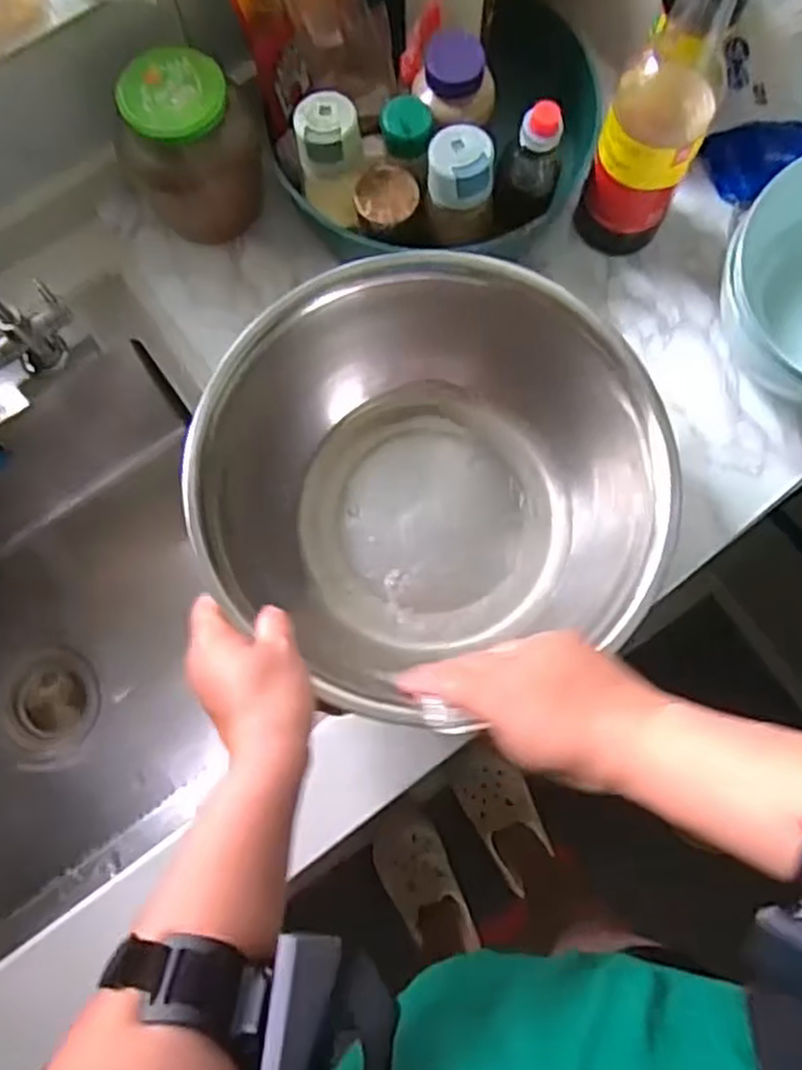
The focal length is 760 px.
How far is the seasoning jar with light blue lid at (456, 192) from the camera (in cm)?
58.7
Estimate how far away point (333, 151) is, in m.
0.599
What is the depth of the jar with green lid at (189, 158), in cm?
63.7
